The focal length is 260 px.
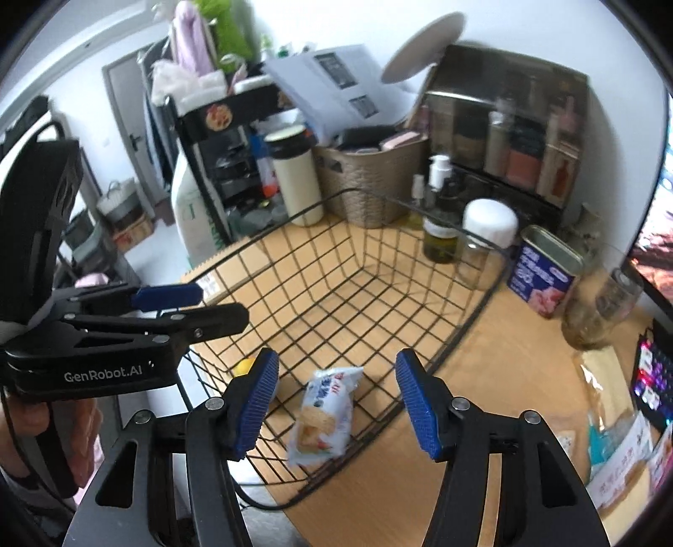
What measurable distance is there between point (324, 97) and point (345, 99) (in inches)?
1.88

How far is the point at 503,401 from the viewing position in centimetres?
21.3

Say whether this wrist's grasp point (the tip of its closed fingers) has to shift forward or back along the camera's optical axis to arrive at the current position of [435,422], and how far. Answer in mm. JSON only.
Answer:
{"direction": "back", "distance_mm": 62}

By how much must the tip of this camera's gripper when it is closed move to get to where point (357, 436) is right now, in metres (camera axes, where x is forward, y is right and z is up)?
(0.094, 0.021, -0.115)

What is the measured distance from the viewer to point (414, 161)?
379 mm

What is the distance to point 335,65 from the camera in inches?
14.44

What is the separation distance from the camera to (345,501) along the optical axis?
176 millimetres

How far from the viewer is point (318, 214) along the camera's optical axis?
47.2 centimetres

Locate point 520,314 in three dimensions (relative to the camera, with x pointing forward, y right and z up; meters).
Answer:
(0.281, 0.248, -0.042)

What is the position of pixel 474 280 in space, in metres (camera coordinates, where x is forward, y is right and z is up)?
(0.322, 0.192, 0.003)

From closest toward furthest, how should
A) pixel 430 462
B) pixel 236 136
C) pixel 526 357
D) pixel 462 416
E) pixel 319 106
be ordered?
pixel 462 416, pixel 430 462, pixel 526 357, pixel 319 106, pixel 236 136

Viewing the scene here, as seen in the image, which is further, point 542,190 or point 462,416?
point 542,190

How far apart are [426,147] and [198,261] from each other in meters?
0.48

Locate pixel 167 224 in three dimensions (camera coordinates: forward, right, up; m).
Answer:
(2.250, -1.749, 0.616)

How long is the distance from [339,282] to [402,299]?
0.306 ft

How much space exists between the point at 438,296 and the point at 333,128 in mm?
291

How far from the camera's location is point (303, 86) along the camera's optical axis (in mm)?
324

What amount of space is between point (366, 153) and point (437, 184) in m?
0.11

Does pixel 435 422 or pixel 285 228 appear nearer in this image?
pixel 435 422

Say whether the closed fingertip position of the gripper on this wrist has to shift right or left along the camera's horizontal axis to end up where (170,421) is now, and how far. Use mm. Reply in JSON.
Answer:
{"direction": "left", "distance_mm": 55}

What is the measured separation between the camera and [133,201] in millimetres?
1951

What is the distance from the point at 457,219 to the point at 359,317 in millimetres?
188

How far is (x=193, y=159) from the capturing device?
1.180ft

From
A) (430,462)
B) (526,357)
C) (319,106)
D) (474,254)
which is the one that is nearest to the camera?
(430,462)

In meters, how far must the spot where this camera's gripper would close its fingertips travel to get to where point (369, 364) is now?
0.17

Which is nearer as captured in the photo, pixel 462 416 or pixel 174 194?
pixel 462 416

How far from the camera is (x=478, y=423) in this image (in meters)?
0.06
